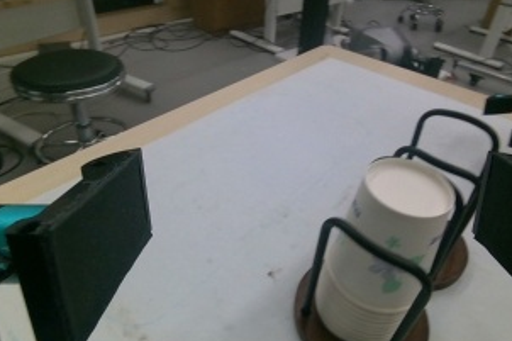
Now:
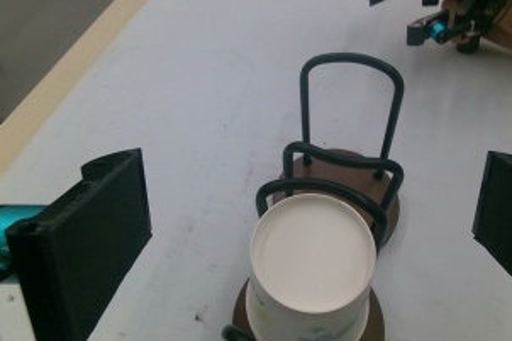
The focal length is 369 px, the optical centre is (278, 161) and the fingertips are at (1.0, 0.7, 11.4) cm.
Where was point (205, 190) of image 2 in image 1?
[305, 196]
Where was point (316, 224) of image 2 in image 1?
[410, 181]
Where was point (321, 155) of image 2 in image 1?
[423, 155]
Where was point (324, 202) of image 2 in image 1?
[421, 171]
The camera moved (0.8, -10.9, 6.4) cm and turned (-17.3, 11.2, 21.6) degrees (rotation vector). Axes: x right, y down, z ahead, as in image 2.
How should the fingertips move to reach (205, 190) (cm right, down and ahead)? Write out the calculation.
In image 1: (305, 196)
Lens distortion: small
With the camera's turn undone = (305, 196) rotated by (17.3, -11.2, -21.6) degrees = (224, 87)
Parallax in y = 87 - 190 = -103 px
Pixels from centre = 87 - 161 = -74 px
Depth = (focal length × move down - pixels from centre × move ahead) / parallax = (369 × (-10.9) - (-74) × 6.4) / (-103) = (-4022.1 - (-473.6)) / (-103) = -3548.5 / (-103) = 34.5 cm
Right of the camera = (x - centre x) × depth / focal length = (205 - 278) × 34.5 / 369 = -6.8 cm
Down from the camera = (y - centre y) × depth / focal length = (190 - 161) × 34.5 / 369 = 2.7 cm
Offset = (right, down, depth) - fingertips = (-6.8, 2.7, 34.5) - (1.0, 0.7, 11.4) = (-7.8, 2.0, 23.1) cm
Would the fingertips close on that exact spot? no
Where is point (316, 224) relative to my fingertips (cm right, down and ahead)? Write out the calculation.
In image 1: (410, 181)
Lens distortion: small
With the camera's turn undone = (410, 181) rotated by (17.3, -11.2, -21.6) degrees = (316, 34)
Parallax in y = 34 - 224 = -190 px
Pixels from centre = 34 - 161 = -127 px
Depth = (focal length × move down - pixels from centre × move ahead) / parallax = (369 × (-10.9) - (-127) × 6.4) / (-190) = (-4022.1 - (-812.8)) / (-190) = -3209.3 / (-190) = 16.9 cm
Right of the camera = (x - centre x) × depth / focal length = (316 - 278) × 16.9 / 369 = 1.7 cm
Down from the camera = (y - centre y) × depth / focal length = (224 - 161) × 16.9 / 369 = 2.9 cm
Offset = (right, down, depth) - fingertips = (1.7, 2.9, 16.9) - (1.0, 0.7, 11.4) = (0.7, 2.2, 5.5) cm
Would the fingertips close on that exact spot? no
